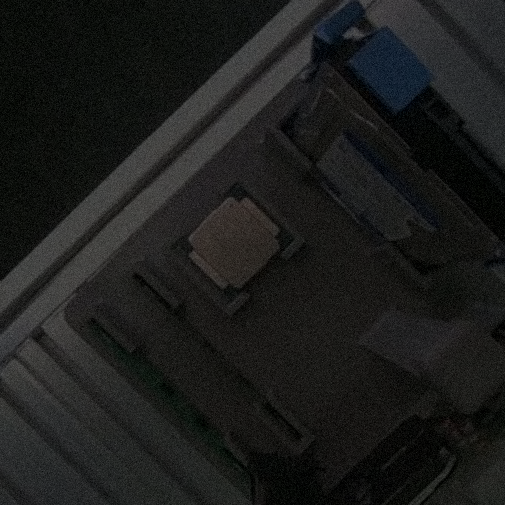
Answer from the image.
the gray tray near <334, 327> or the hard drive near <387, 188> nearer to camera the hard drive
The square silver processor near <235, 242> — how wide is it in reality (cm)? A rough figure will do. about 5 cm
